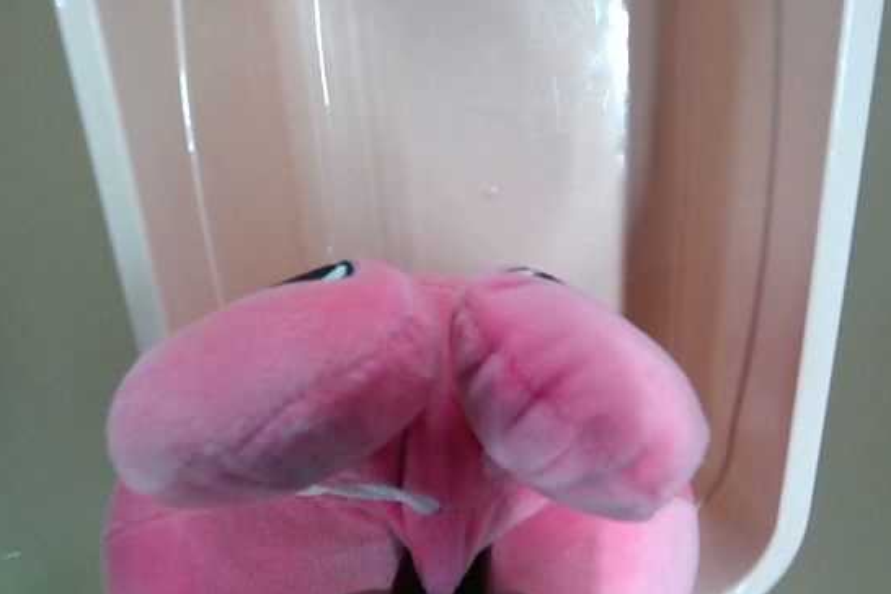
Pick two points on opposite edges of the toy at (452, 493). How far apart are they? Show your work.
Real size ~ 12.8 cm
Edge pixels: (120, 476), (692, 506)
Size in pixels = sqrt((692 - 120)**2 + (506 - 476)**2) = 573 px
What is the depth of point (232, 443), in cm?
11.1
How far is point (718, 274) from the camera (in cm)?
28.8
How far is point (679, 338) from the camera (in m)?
0.334
